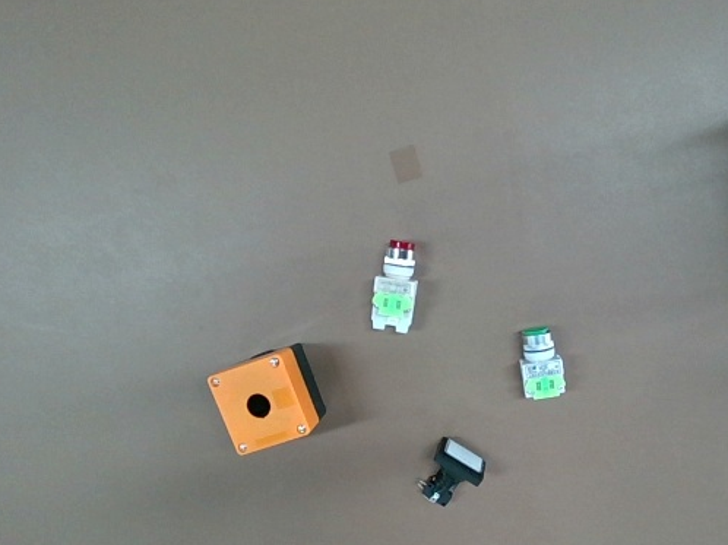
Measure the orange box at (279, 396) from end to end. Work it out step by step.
True span: about 8.6 cm
Endpoints: (223, 418), (314, 383)
Span in the image = sqrt((314 - 223)^2 + (418 - 383)^2) = 97 px
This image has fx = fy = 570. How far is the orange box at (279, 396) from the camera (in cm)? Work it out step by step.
Depth = focal length * true span / span in the image = 570 * 8.6 / 97 = 50.5 cm
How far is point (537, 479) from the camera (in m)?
0.564
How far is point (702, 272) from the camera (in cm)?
52.0
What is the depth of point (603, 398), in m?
0.546
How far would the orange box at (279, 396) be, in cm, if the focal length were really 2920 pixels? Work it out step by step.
Depth = focal length * true span / span in the image = 2920 * 8.6 / 97 = 258.9 cm
